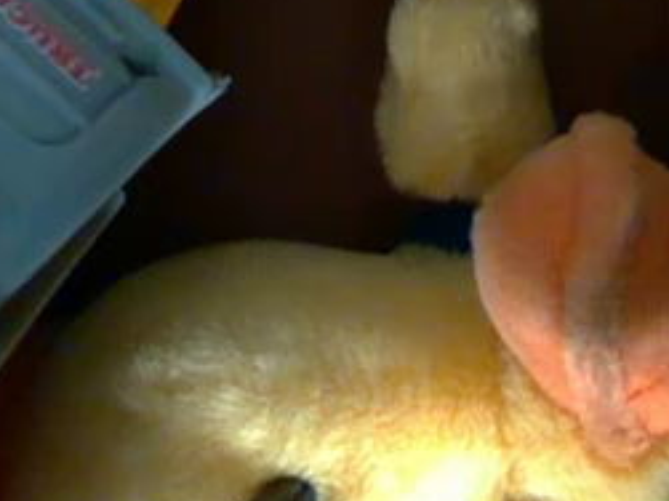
What is the direct line distance between the surface at (595,377) and the surface at (238,227)? [millimetres] Answer in a sentence. Answer: The distance from the surface at (595,377) to the surface at (238,227) is 65 mm.
What is the direct line distance between the surface at (115,342) and the surface at (601,489)? [millimetres] Answer in a sentence. Answer: The distance from the surface at (115,342) to the surface at (601,489) is 57 mm.
What is the direct line distance between the surface at (417,75) and the surface at (419,97)? [millimetres] Answer in a sentence. Answer: The distance from the surface at (417,75) to the surface at (419,97) is 3 mm.
Estimate the camera's range to the surface at (417,75). [millimetres] Answer in a sentence. Answer: Relative to the camera, the surface at (417,75) sits at a depth of 107 mm.
Depth order question: does the surface at (601,489) come after the surface at (238,227) going away from the camera? (Y/N) Answer: N.
How far away does the surface at (115,342) sit from the point where this was shot? [millimetres] Answer in a sentence. Answer: In camera coordinates, the surface at (115,342) has a depth of 105 mm.
Range to the surface at (510,497)? [millimetres] Answer in a sentence. Answer: From the viewpoint of this photo, the surface at (510,497) is 102 mm away.
